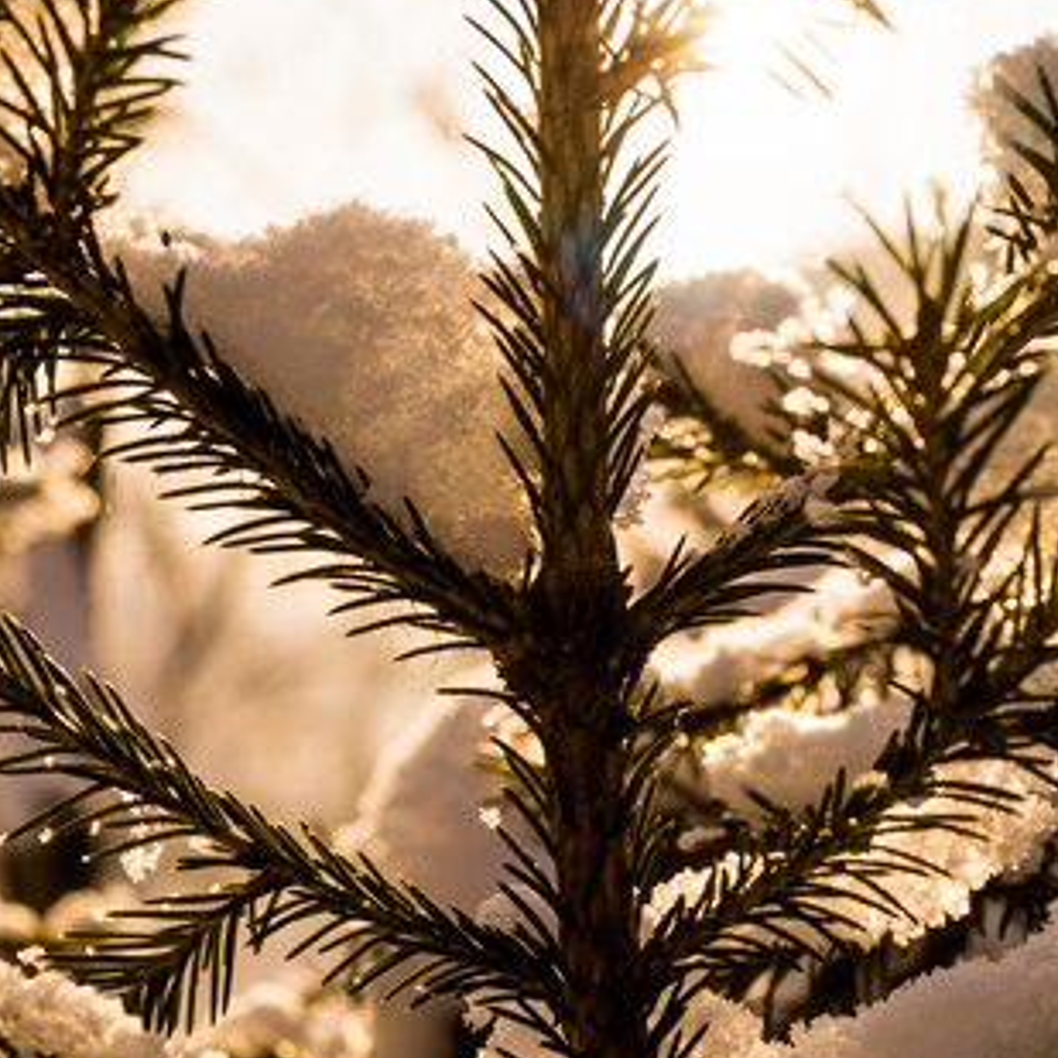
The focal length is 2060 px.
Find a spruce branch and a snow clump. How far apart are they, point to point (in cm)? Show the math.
Spruce branch: at (155, 816), depth: about 32.5 cm
Snow clump: at (364, 357), depth: about 33.0 cm
Offset in the image plane: about 8.0 cm
Depth offset = 33.0 - 32.5 = 0.5 cm
Total distance = sqrt(offset in the image plane^2 + depth offset^2) = sqrt(8.0^2 + 0.5^2) = 8.0 cm
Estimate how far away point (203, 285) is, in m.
0.326
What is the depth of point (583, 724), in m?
0.326
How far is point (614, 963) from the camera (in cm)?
32.7
